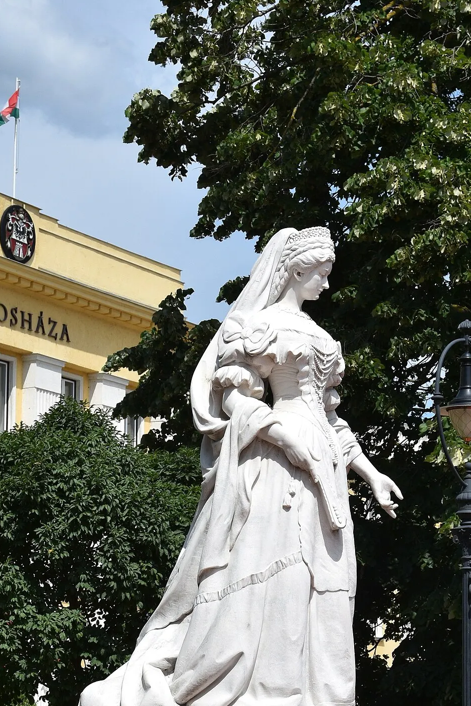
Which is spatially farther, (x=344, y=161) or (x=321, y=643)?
(x=344, y=161)

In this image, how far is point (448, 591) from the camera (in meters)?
18.2

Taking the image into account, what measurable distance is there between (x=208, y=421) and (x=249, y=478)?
51 centimetres

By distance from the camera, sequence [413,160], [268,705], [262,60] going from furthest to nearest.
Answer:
[262,60], [413,160], [268,705]

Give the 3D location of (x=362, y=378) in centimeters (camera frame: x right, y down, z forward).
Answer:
(139, 28, 1842)

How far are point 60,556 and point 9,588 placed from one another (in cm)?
103

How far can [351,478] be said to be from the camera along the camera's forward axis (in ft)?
65.1

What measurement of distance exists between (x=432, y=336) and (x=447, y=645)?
3863mm

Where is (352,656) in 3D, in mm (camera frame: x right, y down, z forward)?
(590, 1530, 8379)

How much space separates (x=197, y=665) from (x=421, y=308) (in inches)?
422

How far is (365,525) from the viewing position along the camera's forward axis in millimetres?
20268

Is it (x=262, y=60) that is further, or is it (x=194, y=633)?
(x=262, y=60)

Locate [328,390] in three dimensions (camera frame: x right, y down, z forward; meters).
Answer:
(0.50, 0.20, 8.95)

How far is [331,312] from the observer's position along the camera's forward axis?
64.5 ft

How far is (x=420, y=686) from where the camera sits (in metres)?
19.7

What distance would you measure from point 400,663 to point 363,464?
1180cm

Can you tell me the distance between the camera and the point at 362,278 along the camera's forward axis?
748 inches

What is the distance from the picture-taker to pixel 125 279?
57.1 meters

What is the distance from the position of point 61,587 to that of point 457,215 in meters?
13.4

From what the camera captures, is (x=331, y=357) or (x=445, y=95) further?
(x=445, y=95)

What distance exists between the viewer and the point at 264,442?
8455 mm

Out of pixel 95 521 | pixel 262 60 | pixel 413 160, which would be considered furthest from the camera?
pixel 95 521

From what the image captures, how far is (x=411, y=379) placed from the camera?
64.7 ft
